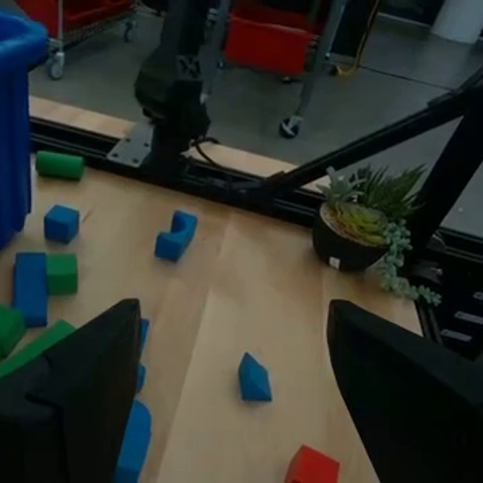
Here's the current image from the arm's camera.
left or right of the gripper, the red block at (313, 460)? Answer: The answer is right.
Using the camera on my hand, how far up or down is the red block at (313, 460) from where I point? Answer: Jog 20.4 cm down.
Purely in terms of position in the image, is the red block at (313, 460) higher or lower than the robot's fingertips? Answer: In the image, the red block at (313, 460) appears lower than the robot's fingertips.
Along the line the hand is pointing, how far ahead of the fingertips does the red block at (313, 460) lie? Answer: Something like 15.1 cm.
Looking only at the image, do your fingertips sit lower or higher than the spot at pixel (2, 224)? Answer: The fingertips are lower in the image.
